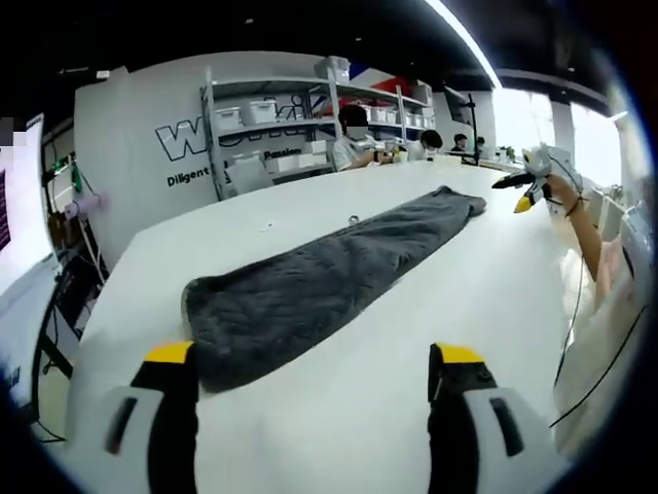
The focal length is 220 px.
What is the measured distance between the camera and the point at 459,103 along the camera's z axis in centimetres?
143.4

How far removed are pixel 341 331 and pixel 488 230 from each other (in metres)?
0.386

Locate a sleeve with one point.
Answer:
(607, 297)

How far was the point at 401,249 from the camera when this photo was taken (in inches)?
11.18

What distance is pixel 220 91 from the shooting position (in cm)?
180.2

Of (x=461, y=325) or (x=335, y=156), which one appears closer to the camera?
(x=461, y=325)

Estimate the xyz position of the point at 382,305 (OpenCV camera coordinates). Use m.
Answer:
(0.066, 0.064, 0.232)

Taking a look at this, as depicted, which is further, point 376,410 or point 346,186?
point 346,186

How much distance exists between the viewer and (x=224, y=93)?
1.926m

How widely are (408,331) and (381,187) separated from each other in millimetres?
669

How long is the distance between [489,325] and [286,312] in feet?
0.716

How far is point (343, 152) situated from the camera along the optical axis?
69.29 inches

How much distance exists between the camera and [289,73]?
255.4 centimetres

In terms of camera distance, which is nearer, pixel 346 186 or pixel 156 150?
pixel 346 186

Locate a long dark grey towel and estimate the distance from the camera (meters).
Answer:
[329,273], 0.263 meters

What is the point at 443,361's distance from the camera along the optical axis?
0.083 metres

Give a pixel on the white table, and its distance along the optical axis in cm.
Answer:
[410,412], 11.7 cm

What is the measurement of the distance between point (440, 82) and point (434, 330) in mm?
6355

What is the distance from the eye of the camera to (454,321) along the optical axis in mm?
188

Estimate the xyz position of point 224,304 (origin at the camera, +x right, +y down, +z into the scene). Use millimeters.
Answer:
(-111, 63, 217)
